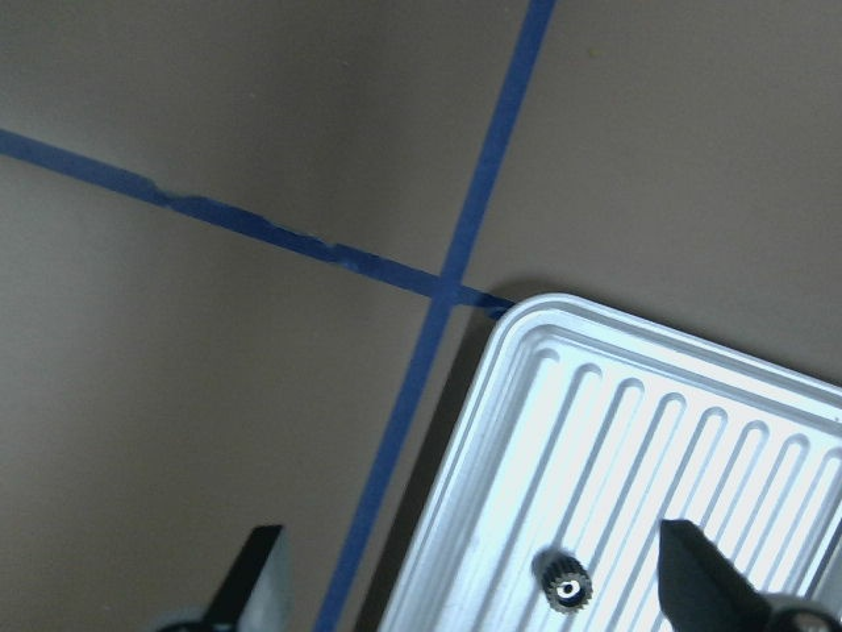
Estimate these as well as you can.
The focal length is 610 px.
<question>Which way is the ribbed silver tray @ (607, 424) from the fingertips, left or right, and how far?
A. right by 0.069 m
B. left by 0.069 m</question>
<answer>A. right by 0.069 m</answer>
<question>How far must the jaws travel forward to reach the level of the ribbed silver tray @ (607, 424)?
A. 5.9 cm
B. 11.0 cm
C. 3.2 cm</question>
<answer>B. 11.0 cm</answer>
